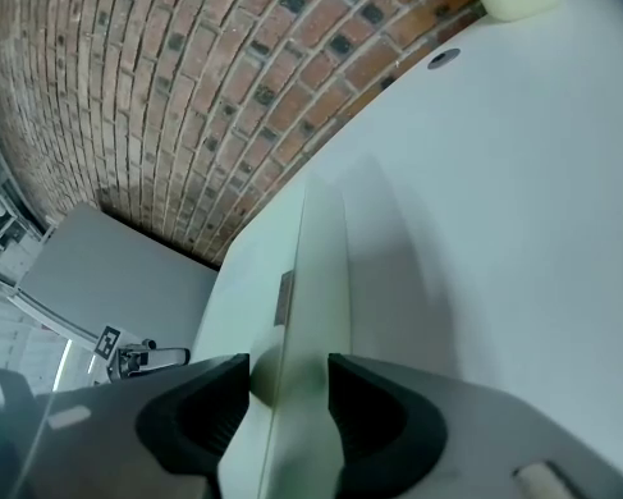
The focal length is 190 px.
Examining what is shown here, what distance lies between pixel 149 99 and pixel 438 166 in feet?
2.042

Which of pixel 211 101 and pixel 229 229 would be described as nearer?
pixel 211 101

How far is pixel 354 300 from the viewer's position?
158 mm

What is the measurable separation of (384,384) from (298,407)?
5.7cm

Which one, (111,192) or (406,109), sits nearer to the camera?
(406,109)

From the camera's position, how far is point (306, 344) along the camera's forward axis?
107 mm

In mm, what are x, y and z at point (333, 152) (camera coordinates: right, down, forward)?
(45, -186, 360)

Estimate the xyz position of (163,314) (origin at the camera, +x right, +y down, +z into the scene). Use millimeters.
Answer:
(-615, 269, 645)

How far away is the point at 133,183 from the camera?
21.57 inches

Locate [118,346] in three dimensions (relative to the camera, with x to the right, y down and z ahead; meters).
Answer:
(-0.283, 0.143, 0.184)

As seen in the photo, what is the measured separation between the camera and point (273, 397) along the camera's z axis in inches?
3.45

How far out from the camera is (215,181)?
54.2cm

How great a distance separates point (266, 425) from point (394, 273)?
0.433 feet

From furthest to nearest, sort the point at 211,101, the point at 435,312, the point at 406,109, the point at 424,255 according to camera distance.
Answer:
1. the point at 211,101
2. the point at 406,109
3. the point at 424,255
4. the point at 435,312

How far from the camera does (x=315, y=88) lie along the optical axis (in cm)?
33.8

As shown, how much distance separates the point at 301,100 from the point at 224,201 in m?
0.404

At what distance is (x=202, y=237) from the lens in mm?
792

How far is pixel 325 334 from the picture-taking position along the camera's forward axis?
0.118 metres

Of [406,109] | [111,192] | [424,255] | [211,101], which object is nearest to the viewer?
[424,255]

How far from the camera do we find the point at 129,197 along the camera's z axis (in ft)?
1.989

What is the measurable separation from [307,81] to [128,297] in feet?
3.069

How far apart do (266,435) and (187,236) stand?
926 millimetres

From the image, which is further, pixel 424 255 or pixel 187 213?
pixel 187 213
